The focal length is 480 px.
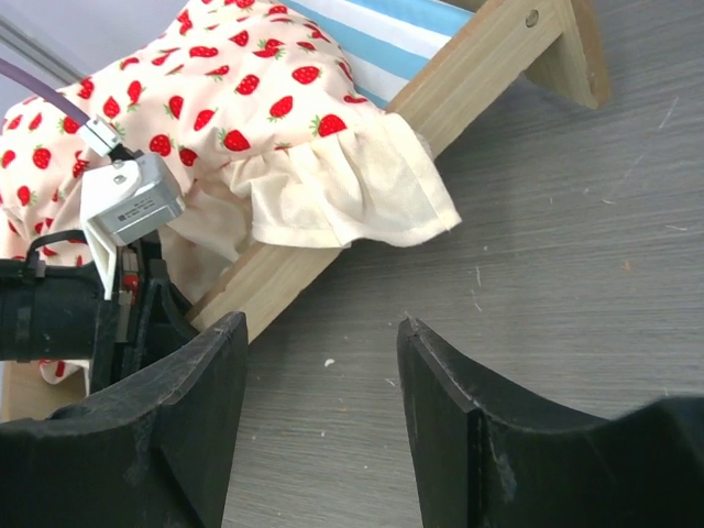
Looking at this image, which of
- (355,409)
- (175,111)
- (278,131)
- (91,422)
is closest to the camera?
(91,422)

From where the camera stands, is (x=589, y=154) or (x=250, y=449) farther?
(x=250, y=449)

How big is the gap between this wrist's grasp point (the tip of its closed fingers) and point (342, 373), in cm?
28.6

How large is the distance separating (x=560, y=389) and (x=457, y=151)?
0.227 m

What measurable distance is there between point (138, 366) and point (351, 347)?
0.641ft

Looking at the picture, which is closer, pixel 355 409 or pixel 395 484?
pixel 395 484

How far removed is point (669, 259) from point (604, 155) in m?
0.095

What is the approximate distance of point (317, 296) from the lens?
1.531 ft

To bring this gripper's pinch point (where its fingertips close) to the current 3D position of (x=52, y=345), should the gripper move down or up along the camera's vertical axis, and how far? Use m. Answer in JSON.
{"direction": "down", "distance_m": 0.027}

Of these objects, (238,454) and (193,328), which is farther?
(238,454)

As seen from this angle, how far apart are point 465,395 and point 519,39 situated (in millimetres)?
278

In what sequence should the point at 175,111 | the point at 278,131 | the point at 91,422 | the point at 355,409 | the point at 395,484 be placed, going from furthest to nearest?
the point at 355,409 > the point at 395,484 > the point at 175,111 > the point at 278,131 > the point at 91,422

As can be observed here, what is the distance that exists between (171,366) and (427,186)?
0.708 ft

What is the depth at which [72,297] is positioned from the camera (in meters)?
0.267

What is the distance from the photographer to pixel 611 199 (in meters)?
0.363

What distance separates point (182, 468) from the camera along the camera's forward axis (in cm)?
8.3

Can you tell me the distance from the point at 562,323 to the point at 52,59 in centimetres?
97.0

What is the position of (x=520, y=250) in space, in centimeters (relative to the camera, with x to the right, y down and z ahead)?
(13.3, -1.1, 38.3)

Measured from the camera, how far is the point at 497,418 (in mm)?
70

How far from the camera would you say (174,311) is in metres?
0.295

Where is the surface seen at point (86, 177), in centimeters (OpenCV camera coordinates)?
(-14.1, -4.6, 24.6)

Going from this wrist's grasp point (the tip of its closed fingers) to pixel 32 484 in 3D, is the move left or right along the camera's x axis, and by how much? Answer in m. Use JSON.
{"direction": "left", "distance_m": 0.022}

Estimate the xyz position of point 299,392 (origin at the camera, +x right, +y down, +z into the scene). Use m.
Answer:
(-0.049, 0.119, 0.439)

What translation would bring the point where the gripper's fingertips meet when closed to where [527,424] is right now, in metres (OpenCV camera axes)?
(0.034, 0.002, -0.083)

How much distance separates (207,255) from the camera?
0.344m

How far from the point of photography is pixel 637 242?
1.129ft

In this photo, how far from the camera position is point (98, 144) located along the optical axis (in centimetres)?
25.3
